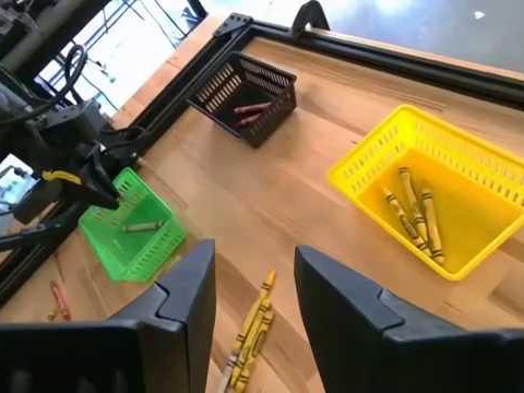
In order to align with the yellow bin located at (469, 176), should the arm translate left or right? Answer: right
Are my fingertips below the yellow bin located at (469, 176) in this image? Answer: yes
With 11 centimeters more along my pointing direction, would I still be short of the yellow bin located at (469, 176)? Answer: yes
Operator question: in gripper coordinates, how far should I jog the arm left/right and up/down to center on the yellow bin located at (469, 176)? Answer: 21.9 centimeters right, 4.4 centimeters down
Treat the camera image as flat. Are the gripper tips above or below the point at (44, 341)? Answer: above
